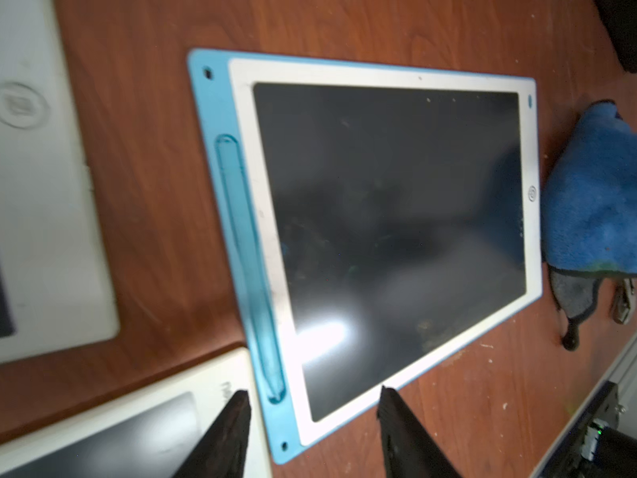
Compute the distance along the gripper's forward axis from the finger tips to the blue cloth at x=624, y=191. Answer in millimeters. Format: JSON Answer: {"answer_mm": 168}
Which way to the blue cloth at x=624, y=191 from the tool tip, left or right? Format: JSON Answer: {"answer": "right"}
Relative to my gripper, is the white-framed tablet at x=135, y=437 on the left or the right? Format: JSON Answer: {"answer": "left"}
